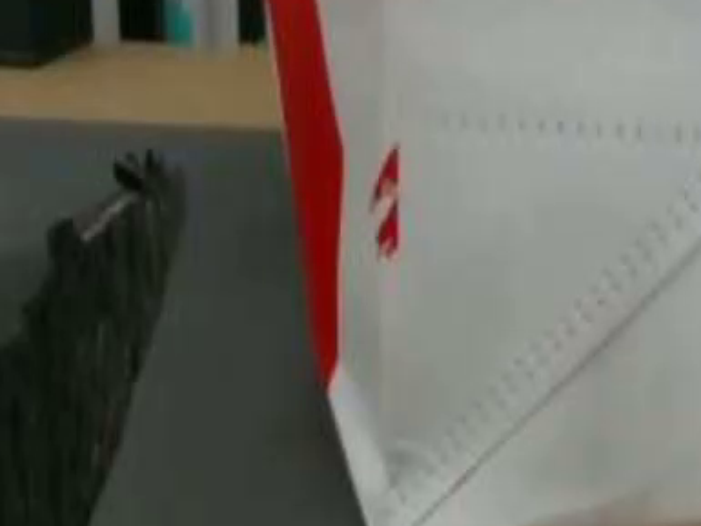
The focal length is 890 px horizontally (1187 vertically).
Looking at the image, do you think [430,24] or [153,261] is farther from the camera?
[430,24]

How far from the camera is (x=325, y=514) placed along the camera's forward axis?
0.263 meters

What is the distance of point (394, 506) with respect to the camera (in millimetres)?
241

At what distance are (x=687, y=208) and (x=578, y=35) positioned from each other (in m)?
0.043

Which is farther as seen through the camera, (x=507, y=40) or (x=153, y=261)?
(x=507, y=40)

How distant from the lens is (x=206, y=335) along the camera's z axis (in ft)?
1.198

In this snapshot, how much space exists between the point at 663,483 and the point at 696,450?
0.42 inches

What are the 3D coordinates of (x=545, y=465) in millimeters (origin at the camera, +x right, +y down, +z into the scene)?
(51, 40, 230)

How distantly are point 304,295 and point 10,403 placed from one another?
298mm

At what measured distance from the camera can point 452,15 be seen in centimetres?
21.4

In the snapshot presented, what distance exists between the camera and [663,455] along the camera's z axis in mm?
225

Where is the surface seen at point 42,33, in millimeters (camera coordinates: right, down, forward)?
(-256, -146, 778)

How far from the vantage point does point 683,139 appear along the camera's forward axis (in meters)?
0.211

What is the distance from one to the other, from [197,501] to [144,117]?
399mm

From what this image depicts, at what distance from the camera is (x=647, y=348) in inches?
8.69

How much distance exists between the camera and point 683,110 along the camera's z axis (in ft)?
0.688

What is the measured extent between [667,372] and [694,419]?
1.2cm

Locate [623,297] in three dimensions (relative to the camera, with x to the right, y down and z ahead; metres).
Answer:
(0.069, 0.007, 0.219)

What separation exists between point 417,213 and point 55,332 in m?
0.136

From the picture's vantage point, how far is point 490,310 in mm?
225
